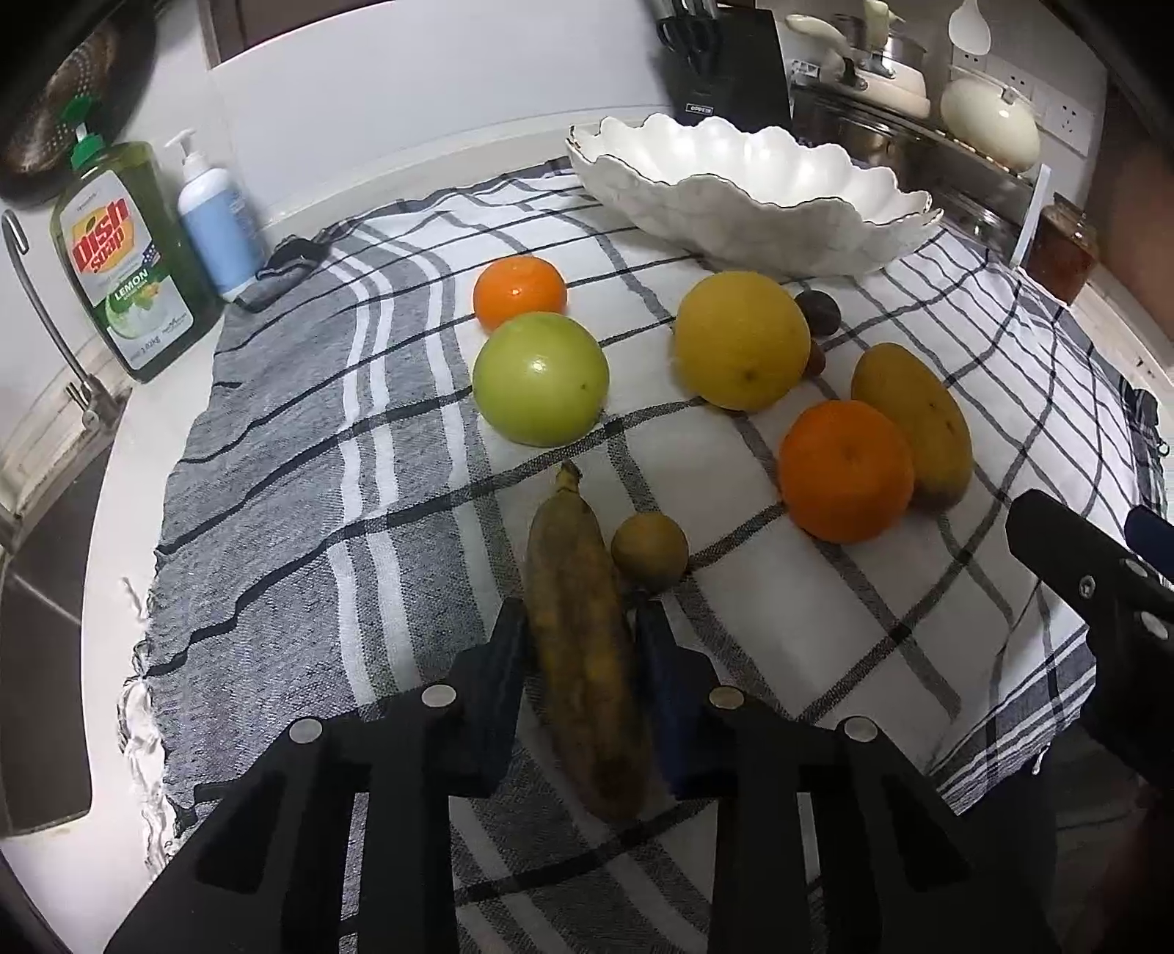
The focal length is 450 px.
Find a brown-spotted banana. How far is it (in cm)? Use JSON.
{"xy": [583, 646], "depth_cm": 10.1}
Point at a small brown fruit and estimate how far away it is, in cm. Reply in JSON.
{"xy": [649, 550], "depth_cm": 12.7}
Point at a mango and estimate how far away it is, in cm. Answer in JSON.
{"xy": [913, 422], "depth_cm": 13.4}
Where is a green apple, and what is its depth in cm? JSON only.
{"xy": [541, 377], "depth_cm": 14.2}
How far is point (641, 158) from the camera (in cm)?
31.9
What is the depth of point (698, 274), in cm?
24.5
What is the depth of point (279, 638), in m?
0.129
